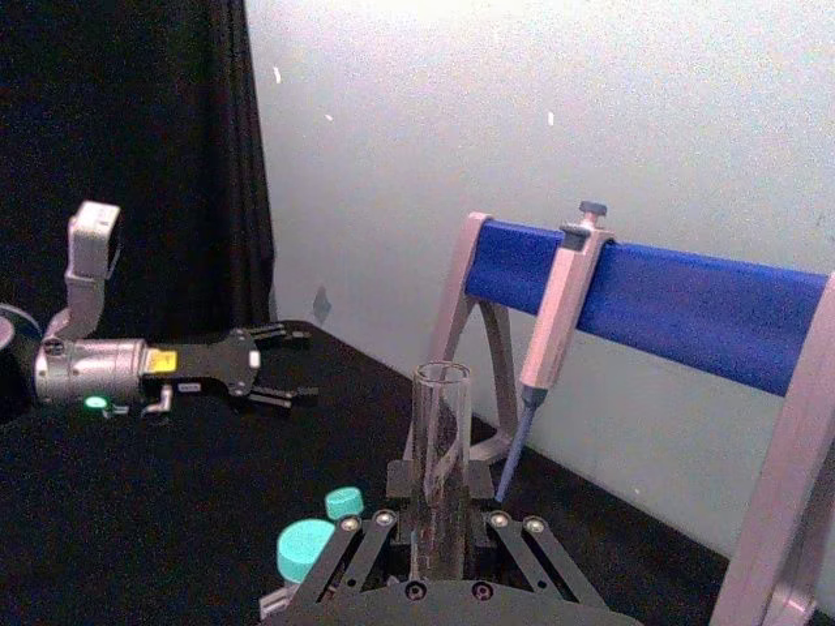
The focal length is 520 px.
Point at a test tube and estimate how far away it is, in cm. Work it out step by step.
Position in the image: (441, 411)
Edge pixels: (413, 469), (467, 470)
Apparent size = √((467 − 413)² + (470 − 469)²) = 54 px
Real size ≈ 1.5 cm
Distance = focal length × real size ÷ apparent size = 520 × 1.5 ÷ 54 = 14.4 cm
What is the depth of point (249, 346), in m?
0.492
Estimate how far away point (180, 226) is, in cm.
102.3
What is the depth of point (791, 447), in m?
0.269
